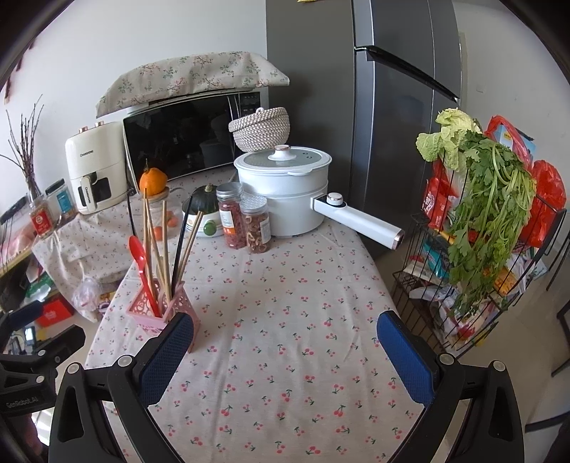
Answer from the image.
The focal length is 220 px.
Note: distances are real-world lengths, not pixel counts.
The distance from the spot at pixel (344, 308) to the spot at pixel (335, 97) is 61.8 centimeters.
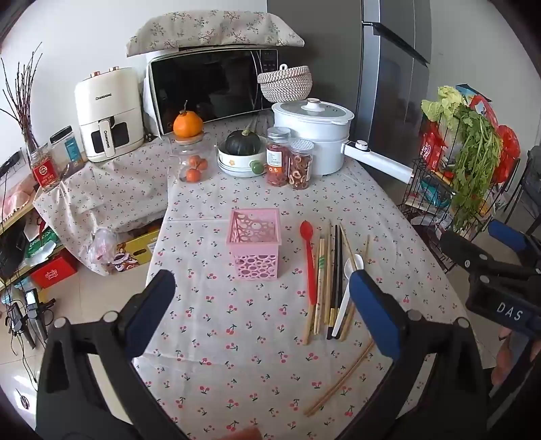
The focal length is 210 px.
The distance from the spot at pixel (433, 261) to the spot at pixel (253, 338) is 40.0 centimeters.
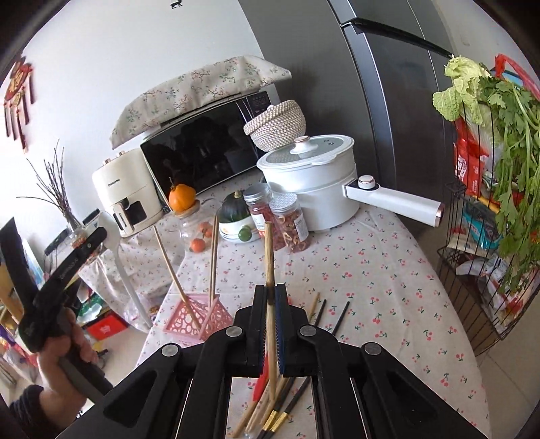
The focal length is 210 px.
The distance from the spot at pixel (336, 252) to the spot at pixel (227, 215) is 28.9 centimeters.
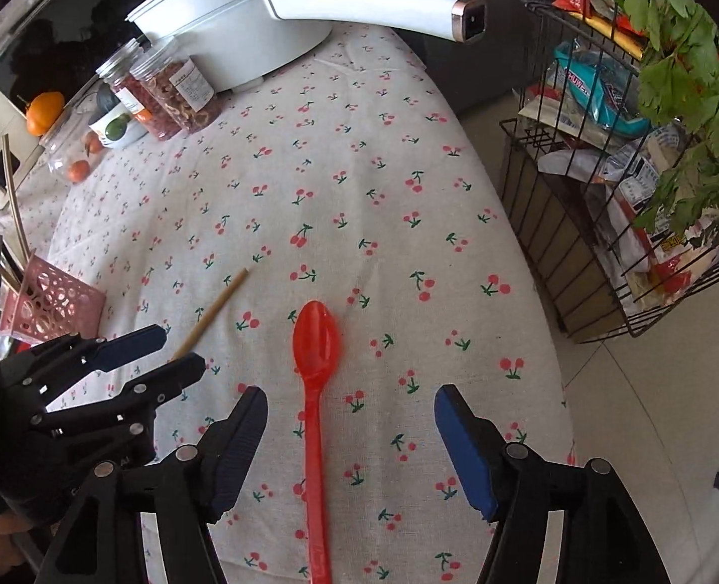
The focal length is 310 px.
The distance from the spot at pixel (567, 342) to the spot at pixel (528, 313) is 37.3 centimeters.
